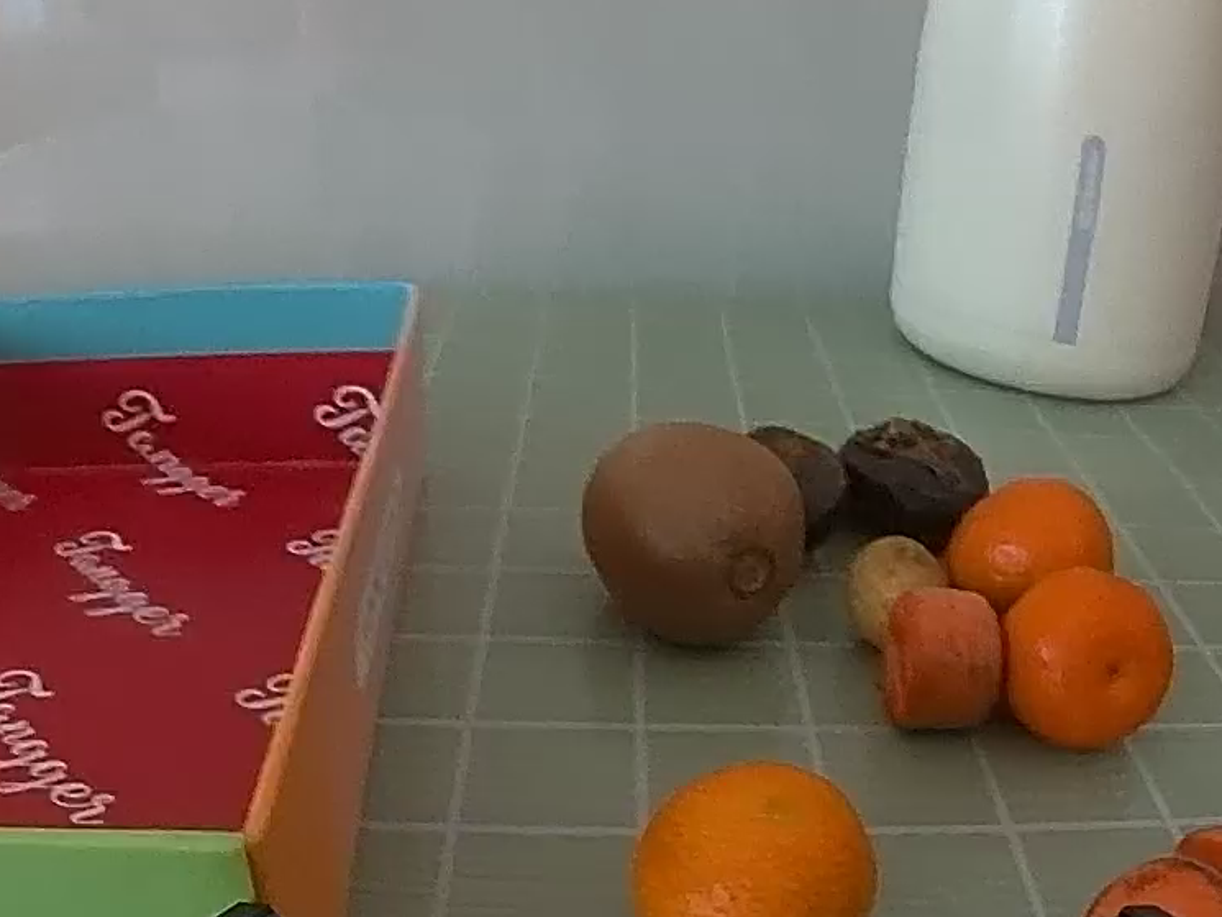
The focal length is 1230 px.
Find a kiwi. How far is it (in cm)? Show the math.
Pixel: (696, 542)
Opposite edges: (583, 534), (804, 534)
Apparent span = 804 - 583 = 221 px
Real span ≈ 5.1 cm
Distance from the camera = focal length · real span / apparent span = 1230 · 5.1 / 221 = 28.4 cm
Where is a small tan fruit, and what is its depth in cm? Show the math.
Pixel: (896, 563)
Opposite edges: (852, 617), (925, 547)
Apparent span = √((925 - 852)² + (617 - 547)²) = 101 px
Real span ≈ 2.4 cm
Distance from the camera = focal length · real span / apparent span = 1230 · 2.4 / 101 = 29.2 cm
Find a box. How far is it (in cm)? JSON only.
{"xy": [4, 666], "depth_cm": 26.3}
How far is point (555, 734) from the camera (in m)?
0.26
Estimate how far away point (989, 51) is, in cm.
39.7
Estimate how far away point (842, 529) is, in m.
0.35
